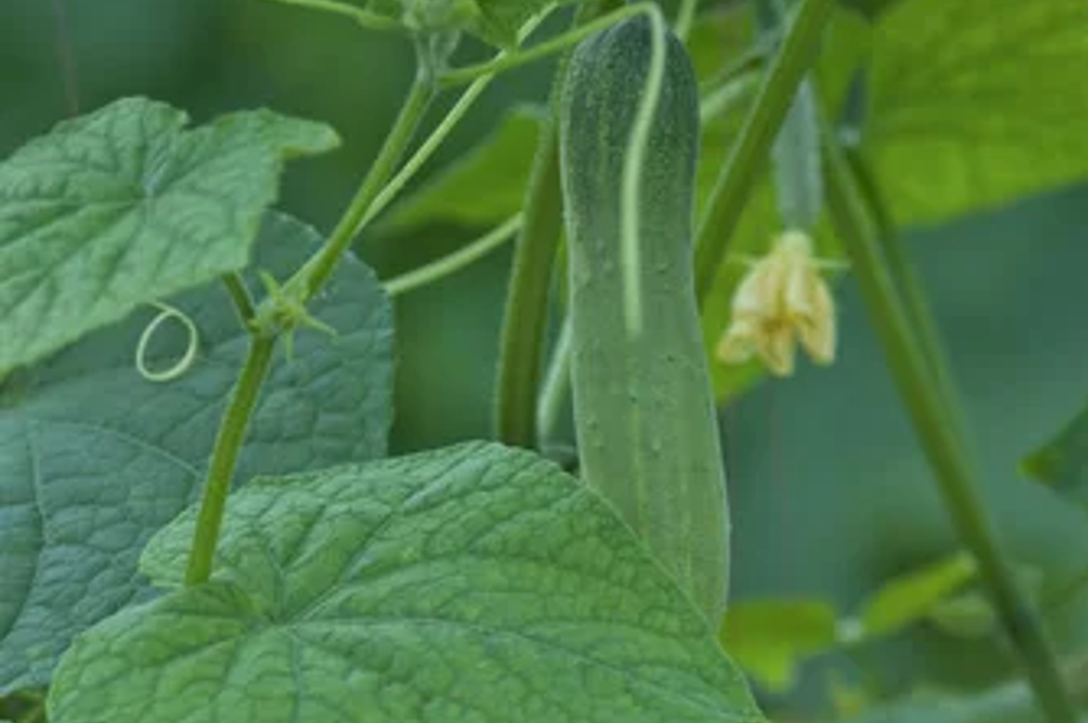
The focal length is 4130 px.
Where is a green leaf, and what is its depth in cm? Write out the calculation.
Location: (402, 639)
Opposite edges: (57, 679), (688, 607)
Apparent size = sqrt((688 - 57)^2 + (679 - 607)^2) = 635 px
Actual size: about 11.6 cm
Depth = focal length * actual size / apparent size = 4130 * 11.6 / 635 = 75.4 cm
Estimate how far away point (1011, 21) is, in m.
1.130
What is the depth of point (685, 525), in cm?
83.1
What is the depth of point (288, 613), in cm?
78.0
